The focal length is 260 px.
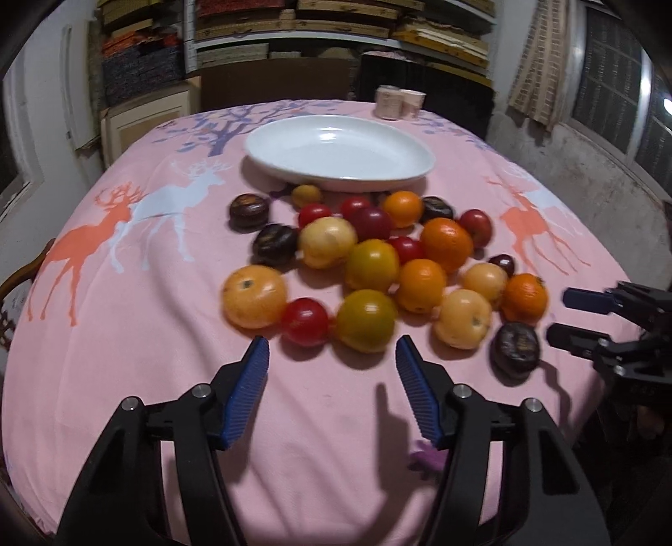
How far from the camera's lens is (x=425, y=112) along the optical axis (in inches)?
26.28

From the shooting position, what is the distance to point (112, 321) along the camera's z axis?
0.14 metres

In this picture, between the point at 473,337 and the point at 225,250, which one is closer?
the point at 473,337

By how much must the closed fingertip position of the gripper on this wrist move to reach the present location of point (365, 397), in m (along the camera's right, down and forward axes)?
(0.019, 0.033, 0.003)

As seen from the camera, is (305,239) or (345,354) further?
(305,239)

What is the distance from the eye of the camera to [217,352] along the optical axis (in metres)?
0.14

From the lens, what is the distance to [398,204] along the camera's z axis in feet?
0.75

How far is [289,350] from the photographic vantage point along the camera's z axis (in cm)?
15.2

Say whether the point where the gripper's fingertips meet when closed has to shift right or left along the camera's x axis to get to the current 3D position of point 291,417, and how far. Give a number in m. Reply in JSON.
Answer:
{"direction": "left", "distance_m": 0.021}

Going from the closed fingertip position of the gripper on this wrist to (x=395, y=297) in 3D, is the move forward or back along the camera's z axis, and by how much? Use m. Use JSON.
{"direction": "forward", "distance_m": 0.053}

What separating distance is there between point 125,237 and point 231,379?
236 mm

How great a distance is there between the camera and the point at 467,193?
0.32m

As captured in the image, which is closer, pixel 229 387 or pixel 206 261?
pixel 229 387

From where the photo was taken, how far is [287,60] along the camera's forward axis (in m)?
1.00

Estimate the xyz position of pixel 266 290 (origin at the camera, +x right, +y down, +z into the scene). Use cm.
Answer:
(-3.9, 0.8, 15.0)

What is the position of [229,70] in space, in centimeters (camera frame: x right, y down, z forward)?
(-54.6, -109.3, 96.2)

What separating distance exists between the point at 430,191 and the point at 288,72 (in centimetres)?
129.2

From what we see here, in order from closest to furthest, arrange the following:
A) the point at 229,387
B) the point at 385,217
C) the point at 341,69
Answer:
the point at 229,387, the point at 385,217, the point at 341,69

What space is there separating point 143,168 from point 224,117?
305 mm

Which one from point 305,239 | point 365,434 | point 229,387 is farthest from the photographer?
point 305,239

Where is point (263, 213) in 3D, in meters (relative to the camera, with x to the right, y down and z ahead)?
(-0.062, -0.058, 0.225)

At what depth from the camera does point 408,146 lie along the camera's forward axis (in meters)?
0.35

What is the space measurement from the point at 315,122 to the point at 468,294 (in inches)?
15.28

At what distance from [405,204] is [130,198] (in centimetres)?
33.9

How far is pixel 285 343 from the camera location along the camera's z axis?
0.15 metres

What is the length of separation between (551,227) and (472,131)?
158.0cm

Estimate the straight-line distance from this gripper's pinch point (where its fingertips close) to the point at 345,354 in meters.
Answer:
0.03
